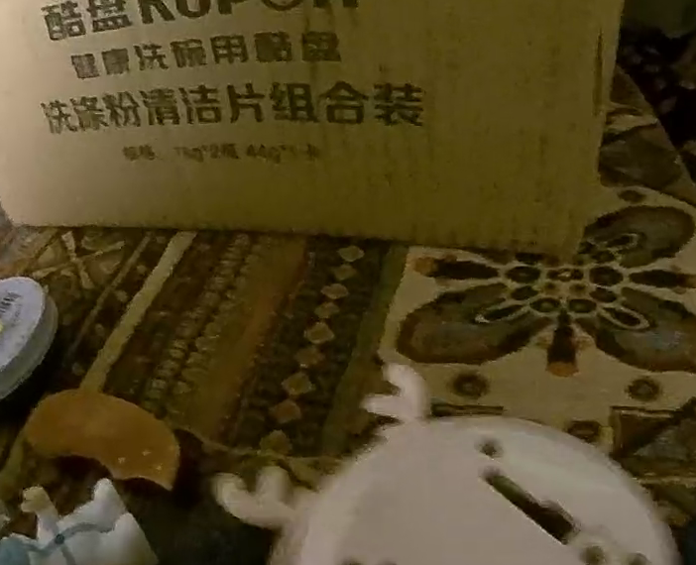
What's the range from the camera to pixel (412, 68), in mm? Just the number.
150
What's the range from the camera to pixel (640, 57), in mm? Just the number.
285
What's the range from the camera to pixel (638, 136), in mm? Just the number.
236
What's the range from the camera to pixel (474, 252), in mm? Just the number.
191
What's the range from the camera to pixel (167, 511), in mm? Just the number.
137
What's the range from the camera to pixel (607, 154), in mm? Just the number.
227
